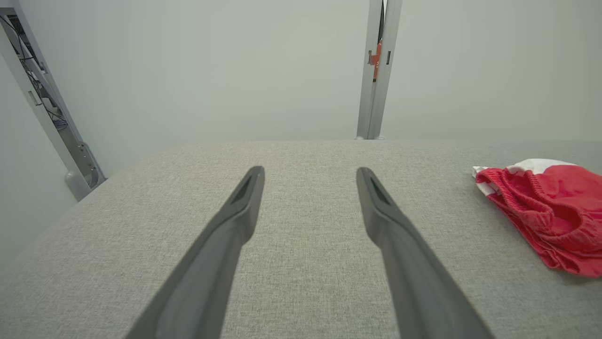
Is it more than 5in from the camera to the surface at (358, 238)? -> yes
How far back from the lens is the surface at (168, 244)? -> Measured from the camera, the surface at (168, 244) is 24.3cm away.
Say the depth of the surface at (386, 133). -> The distance from the camera to the surface at (386, 133) is 76.4cm.
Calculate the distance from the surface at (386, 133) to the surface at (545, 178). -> From the surface at (386, 133) to the surface at (545, 178) it is 52.5cm.
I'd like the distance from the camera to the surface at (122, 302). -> From the viewpoint of this photo, the surface at (122, 302) is 19.2cm away.
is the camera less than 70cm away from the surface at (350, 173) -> yes
